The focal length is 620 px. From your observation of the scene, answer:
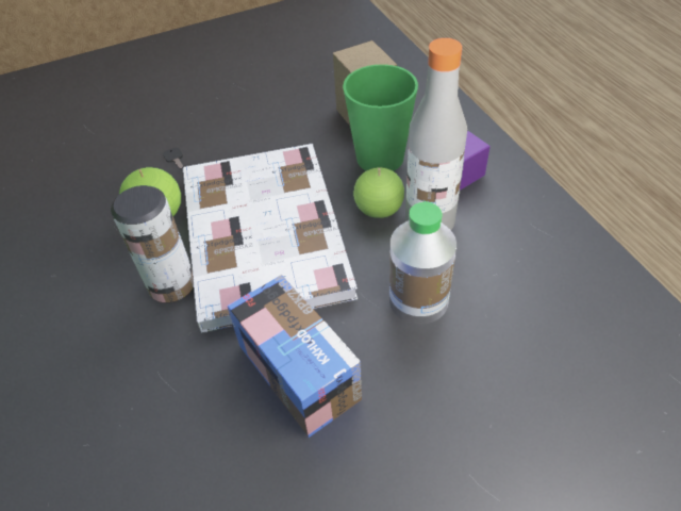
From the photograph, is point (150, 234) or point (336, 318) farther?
point (336, 318)

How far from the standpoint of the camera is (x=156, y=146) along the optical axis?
86.5 cm

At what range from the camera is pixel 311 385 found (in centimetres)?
53.0

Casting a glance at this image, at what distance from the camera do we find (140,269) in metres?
0.64

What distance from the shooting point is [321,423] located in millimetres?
574

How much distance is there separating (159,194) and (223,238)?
0.13 m

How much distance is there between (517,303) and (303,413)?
0.27 metres

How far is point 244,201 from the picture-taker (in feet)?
2.48

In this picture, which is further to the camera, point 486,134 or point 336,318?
point 486,134

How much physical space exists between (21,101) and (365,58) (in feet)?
1.76

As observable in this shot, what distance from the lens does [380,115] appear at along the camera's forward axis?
72.1 centimetres

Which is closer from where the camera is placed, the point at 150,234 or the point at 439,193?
the point at 150,234

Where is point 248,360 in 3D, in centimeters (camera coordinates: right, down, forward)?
(-9.4, 10.7, 63.4)

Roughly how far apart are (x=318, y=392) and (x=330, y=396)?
0.076 feet

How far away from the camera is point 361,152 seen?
789 millimetres

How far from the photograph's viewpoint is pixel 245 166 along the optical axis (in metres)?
0.80

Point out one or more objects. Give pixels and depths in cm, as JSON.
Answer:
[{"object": "can", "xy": [153, 242], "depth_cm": 60.9}, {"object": "cup", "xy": [380, 124], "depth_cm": 73.3}, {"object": "box", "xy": [297, 353], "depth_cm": 55.2}, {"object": "book", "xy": [263, 232], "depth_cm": 72.2}]

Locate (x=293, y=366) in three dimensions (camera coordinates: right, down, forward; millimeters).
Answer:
(-42, 97, 543)
